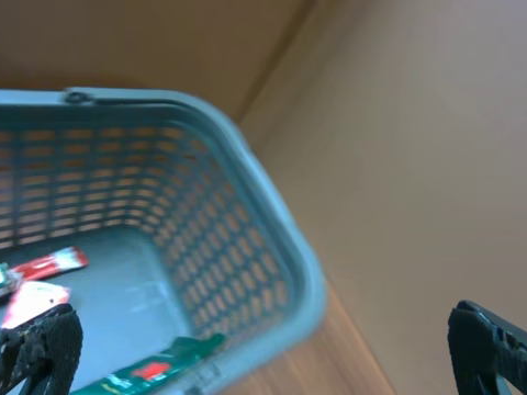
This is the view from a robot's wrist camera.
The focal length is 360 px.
How far in front of the end effector tip, along its axis, is the grey basket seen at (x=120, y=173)? No need to be exact. Reply in plain English. It's 35cm.
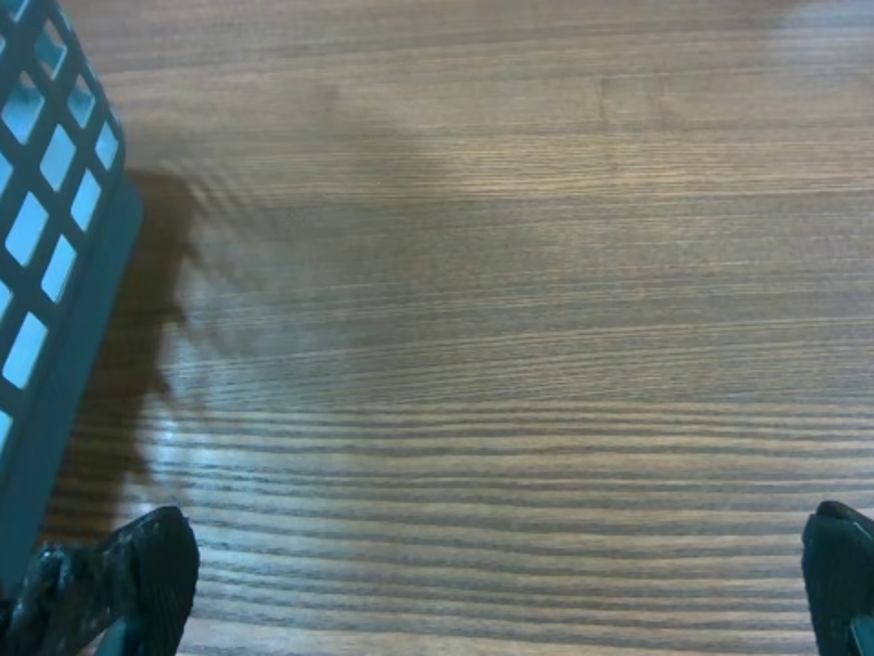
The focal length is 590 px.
How far in front of the end effector tip, along its axis, is the basket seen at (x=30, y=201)? No need to be exact. Reply in plain English. It's 14cm.
